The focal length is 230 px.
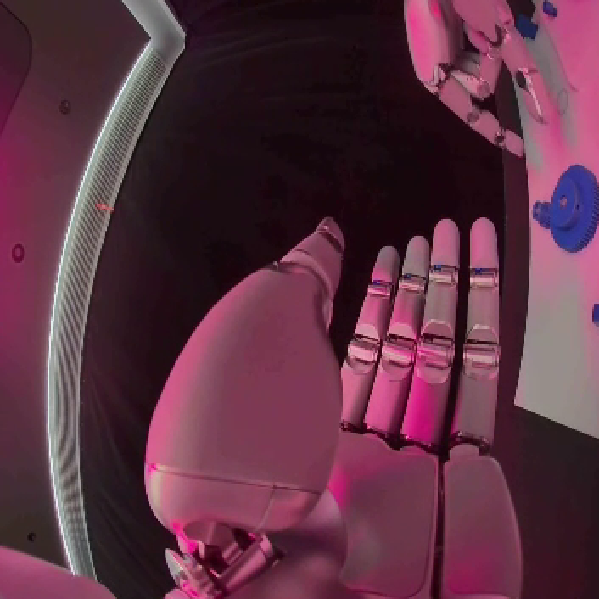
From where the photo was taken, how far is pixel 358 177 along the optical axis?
0.623m

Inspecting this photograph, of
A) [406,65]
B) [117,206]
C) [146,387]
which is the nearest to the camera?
[406,65]

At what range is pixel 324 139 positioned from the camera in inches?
26.45

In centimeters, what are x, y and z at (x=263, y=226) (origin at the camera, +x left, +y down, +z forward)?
(11.0, -17.9, 69.5)

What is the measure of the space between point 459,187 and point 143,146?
4.832ft

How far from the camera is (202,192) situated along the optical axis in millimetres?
802

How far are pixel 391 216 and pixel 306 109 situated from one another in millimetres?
441

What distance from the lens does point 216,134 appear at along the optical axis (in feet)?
2.725

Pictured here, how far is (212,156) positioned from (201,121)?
0.762 ft

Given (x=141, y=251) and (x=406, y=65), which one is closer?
(x=406, y=65)

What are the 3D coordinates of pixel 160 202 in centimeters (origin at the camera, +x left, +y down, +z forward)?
(61.2, -33.4, 88.2)

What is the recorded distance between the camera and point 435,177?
0.549 metres

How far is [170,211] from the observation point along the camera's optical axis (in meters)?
0.850

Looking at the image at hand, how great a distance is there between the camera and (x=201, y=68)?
0.978 meters

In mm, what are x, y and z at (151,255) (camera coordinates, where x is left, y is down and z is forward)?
(617, -144, 854)

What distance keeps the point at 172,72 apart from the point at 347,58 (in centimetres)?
116.4

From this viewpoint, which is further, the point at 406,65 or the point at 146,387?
the point at 146,387

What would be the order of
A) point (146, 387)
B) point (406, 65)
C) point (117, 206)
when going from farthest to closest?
point (117, 206), point (146, 387), point (406, 65)

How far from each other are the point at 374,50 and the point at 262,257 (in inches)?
30.68

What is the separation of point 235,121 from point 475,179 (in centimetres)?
87.0

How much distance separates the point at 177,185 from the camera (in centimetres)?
86.0

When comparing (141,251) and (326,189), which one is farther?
(141,251)

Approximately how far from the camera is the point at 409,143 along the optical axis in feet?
1.918
